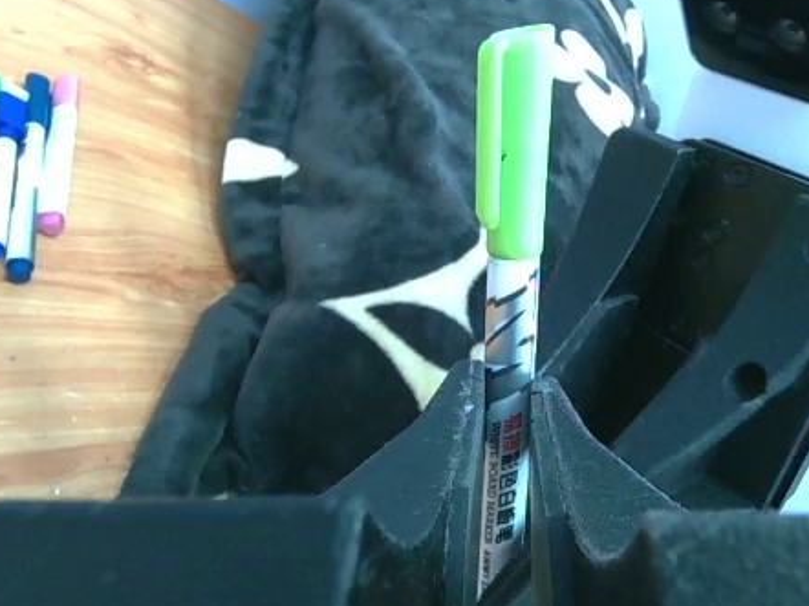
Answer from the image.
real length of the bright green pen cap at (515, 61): 4 centimetres
